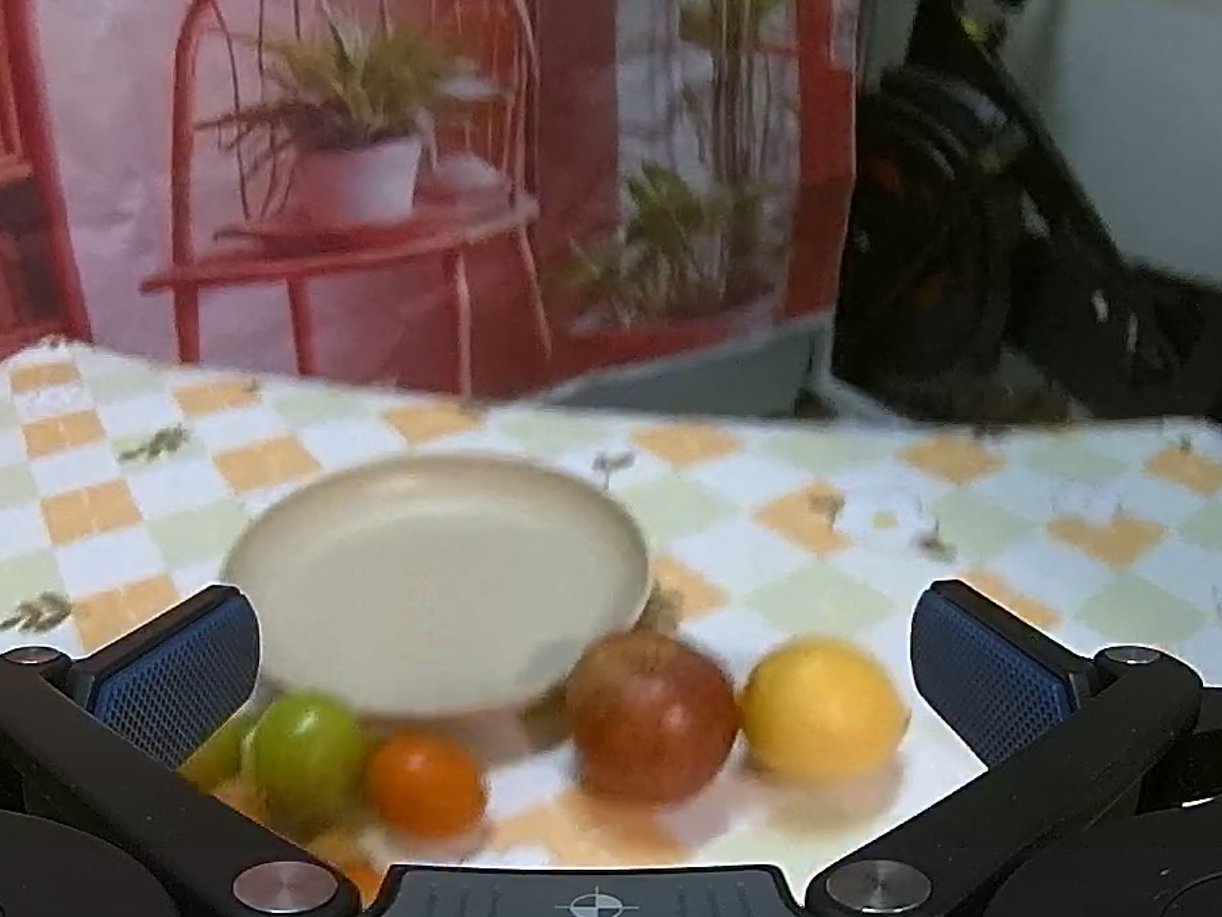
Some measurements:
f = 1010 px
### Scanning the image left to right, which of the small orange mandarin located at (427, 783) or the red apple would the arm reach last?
the red apple

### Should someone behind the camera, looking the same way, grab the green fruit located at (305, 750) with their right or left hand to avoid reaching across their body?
left

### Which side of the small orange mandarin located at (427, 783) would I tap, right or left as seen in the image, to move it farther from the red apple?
right

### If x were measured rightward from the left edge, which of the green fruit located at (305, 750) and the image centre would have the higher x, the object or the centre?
the centre

